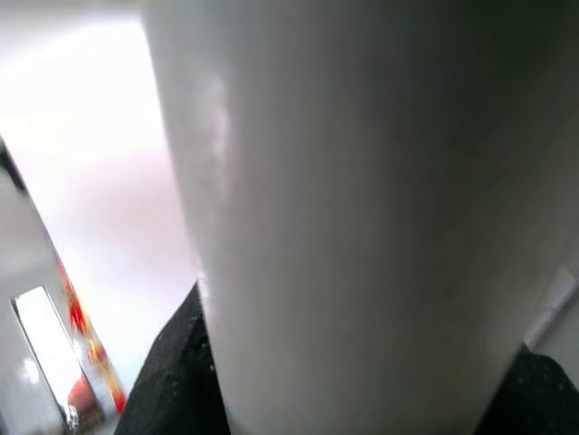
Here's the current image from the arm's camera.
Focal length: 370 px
The distance between the lens and the spot at (339, 45) is 3 cm.
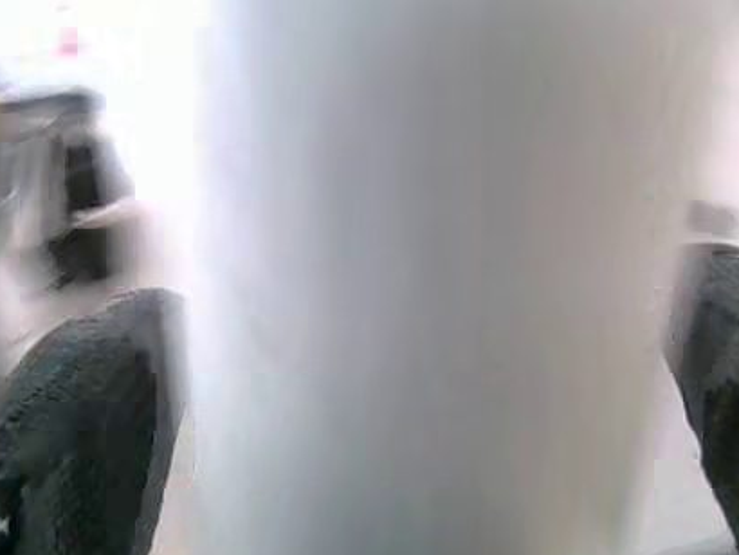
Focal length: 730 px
The distance between the lens and the spot at (471, 427) is 6 cm.
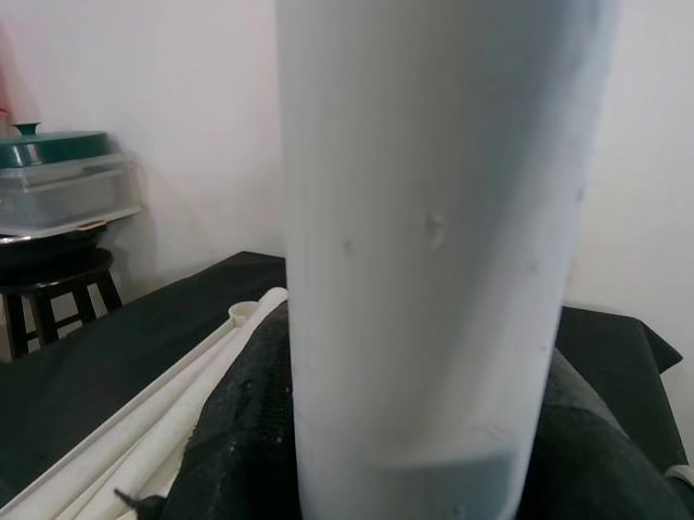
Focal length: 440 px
The distance between the lens and the spot at (41, 191) is 83 cm.
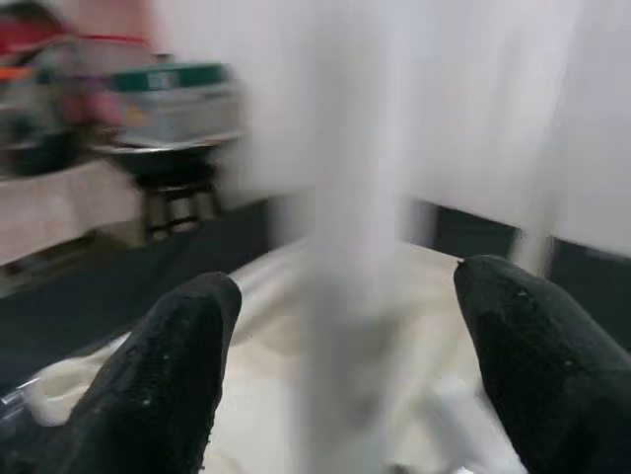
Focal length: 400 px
The distance between the lens and the spot at (18, 413) is 41 cm.
